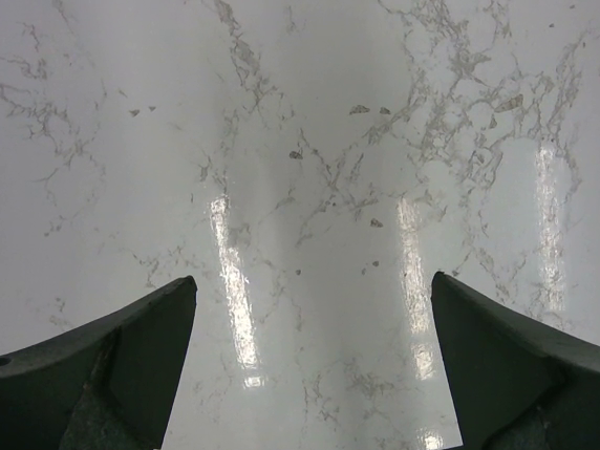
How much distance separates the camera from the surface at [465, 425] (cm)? ~11.4 centimeters.
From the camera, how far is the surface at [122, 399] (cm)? ~9.4 centimeters.
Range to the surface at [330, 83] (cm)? ~32.2 centimeters.
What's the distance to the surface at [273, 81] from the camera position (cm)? ~31.9 centimeters.
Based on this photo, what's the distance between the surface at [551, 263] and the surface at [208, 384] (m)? ~0.315 meters.
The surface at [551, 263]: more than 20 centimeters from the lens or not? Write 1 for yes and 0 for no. 1
